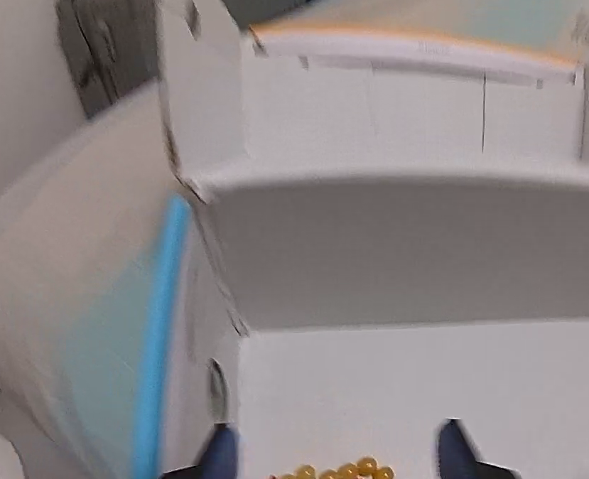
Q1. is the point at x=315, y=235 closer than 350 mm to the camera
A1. Yes

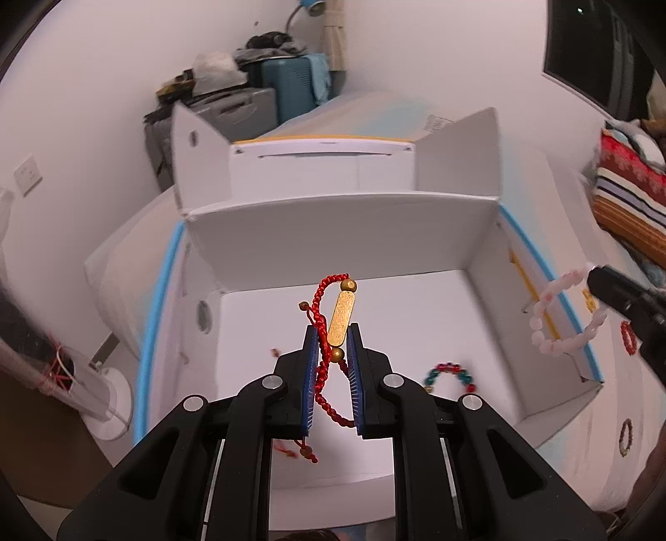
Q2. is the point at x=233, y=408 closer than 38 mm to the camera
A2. No

